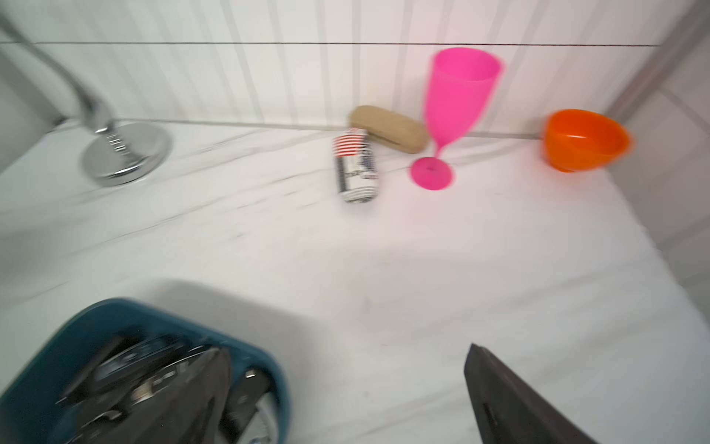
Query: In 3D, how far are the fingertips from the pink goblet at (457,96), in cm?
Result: Around 31.3 centimeters.
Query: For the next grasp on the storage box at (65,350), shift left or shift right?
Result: Left.
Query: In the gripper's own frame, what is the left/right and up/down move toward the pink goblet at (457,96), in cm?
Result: Right: 13.1 centimeters and up: 8.0 centimeters.
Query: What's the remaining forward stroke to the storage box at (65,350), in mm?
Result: Around 101 millimeters.
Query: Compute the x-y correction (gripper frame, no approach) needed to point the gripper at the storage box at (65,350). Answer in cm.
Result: Left: 27.9 centimeters and down: 12.7 centimeters.
